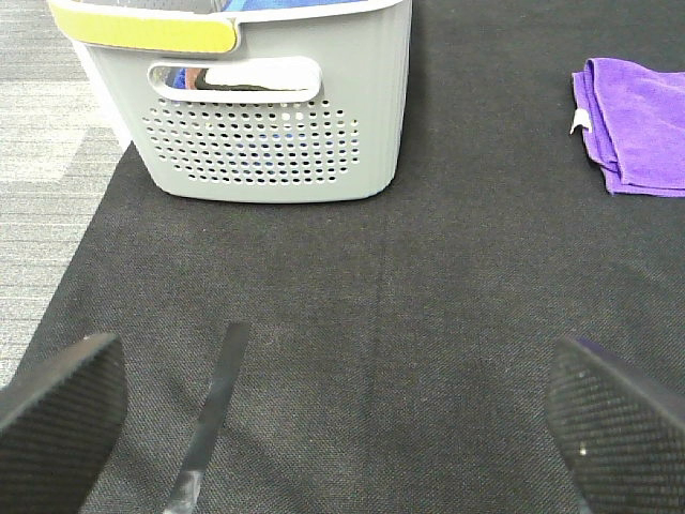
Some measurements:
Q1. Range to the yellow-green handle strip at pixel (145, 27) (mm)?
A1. 324 mm.

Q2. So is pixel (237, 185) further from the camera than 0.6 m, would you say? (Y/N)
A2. N.

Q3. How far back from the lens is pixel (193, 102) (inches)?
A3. 15.0 in.

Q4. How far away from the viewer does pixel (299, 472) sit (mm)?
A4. 326 mm.

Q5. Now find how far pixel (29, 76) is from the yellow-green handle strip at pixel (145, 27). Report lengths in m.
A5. 1.682 m.

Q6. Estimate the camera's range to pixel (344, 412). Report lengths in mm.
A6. 350 mm.

